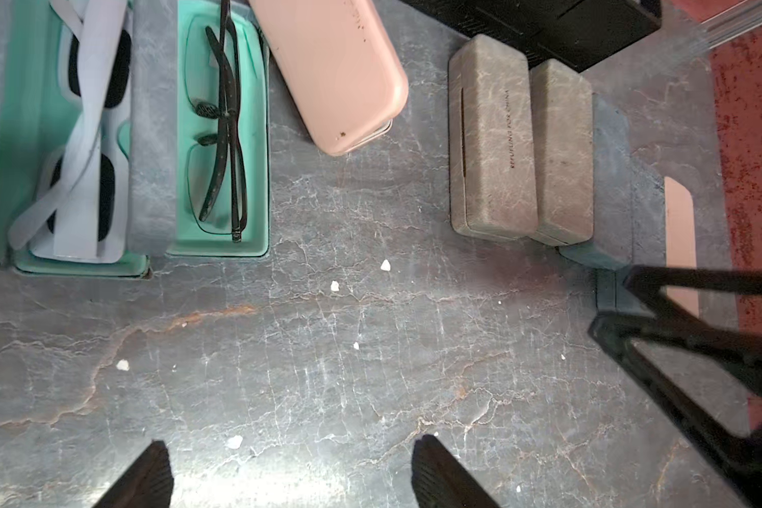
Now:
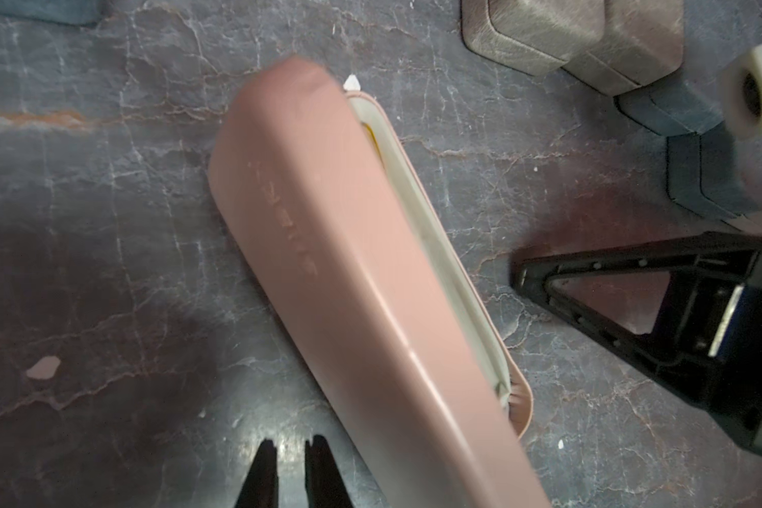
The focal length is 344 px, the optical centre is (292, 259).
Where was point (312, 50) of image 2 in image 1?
[364, 249]
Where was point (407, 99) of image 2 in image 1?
[417, 269]
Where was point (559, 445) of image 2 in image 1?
[517, 489]
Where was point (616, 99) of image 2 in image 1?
[556, 248]
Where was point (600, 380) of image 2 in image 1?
[546, 444]
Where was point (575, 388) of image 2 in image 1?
[528, 450]
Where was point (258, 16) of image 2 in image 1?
[335, 235]
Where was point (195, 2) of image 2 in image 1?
[304, 234]
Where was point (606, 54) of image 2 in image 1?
[543, 230]
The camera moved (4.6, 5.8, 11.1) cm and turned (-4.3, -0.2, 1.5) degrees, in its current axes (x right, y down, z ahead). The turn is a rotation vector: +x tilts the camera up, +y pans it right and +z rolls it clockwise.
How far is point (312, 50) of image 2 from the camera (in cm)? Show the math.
Same point in image 1: (364, 249)
Lens distortion: small, but non-square pixels can throw off triangulation
Depth by eye ≈ 15.2 cm
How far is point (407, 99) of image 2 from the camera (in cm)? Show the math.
Same point in image 1: (417, 269)
Lens distortion: small, but non-square pixels can throw off triangulation
Depth by eye ≈ 17.0 cm
